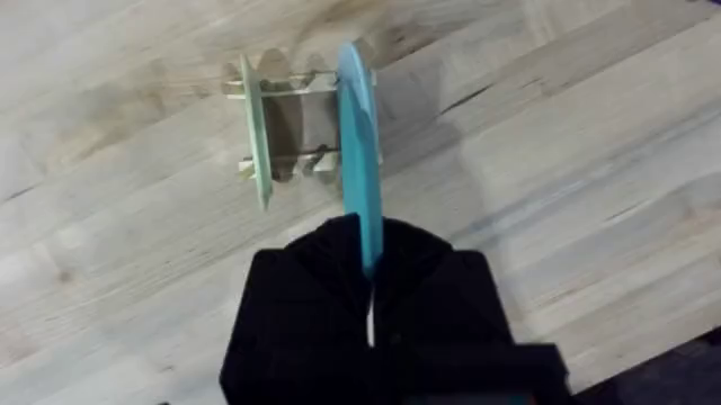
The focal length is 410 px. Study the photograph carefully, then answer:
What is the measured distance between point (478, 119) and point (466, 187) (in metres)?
0.06

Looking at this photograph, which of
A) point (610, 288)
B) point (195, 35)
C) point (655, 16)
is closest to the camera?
point (195, 35)

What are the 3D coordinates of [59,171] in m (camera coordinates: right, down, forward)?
(-0.271, -0.022, 0.363)

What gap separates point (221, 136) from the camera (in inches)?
14.46

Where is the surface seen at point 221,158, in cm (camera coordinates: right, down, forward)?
(-13.0, -3.5, 37.1)

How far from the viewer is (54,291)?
386mm

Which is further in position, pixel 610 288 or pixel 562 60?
pixel 610 288

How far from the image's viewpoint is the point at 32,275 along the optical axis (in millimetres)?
381

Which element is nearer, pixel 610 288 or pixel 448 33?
pixel 448 33

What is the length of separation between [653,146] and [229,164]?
405 mm

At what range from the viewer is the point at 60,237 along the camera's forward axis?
376 mm

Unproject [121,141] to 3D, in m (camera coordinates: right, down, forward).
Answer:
(-0.215, -0.049, 0.362)

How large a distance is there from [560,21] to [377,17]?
16.4 cm

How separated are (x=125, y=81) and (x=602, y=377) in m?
0.56

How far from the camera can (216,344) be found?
0.41 m

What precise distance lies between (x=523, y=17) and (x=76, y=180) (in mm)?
423

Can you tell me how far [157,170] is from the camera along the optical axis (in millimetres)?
370

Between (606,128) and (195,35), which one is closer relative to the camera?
(195,35)

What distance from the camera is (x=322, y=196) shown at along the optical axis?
0.39 metres

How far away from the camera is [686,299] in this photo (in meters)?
0.44

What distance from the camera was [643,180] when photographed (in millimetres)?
406

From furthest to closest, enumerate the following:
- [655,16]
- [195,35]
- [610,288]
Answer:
[610,288] > [655,16] > [195,35]

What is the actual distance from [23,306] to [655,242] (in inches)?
24.47
